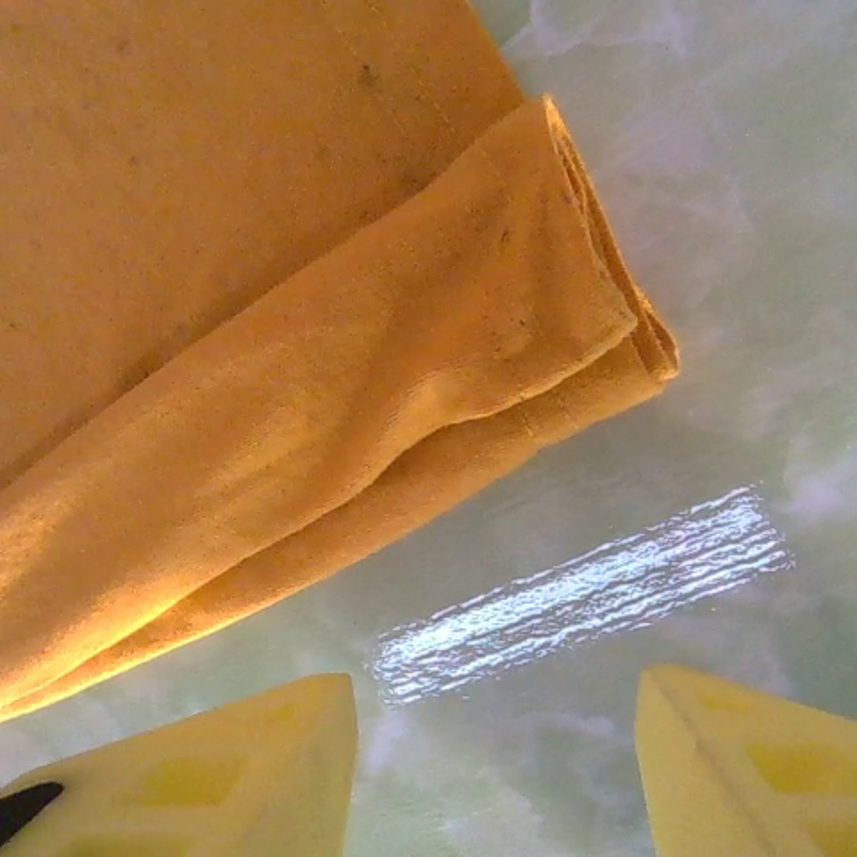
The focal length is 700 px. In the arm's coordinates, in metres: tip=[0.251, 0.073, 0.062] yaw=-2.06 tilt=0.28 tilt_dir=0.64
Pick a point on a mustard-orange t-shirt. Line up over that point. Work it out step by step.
Mustard-orange t-shirt: pixel (352, 357)
Going straight down, the gripper lands at: (558, 530)
Error right in the image ~ -0.037 m
Error up in the image ~ 0.037 m
Image right, in the arm's axes = (cos(yaw), sin(yaw)) = (cos(-2.06), sin(-2.06)) = (-0.470, -0.883)
Image up, in the arm's axes = (-sin(yaw), cos(yaw)) = (0.883, -0.470)
Move = error right * image right + error up * image up = -0.037 * (-0.470, -0.883) + 0.037 * (0.883, -0.470) = (0.050, 0.015) m
Goal = tip + move = (0.251, 0.073) + (0.050, 0.015) = (0.301, 0.088) m
Distance to move = sqrt(0.050**2 + 0.015**2) = 0.052 m
Already lined up (within 0.02 m)? 0.052 >= 0.02, so no
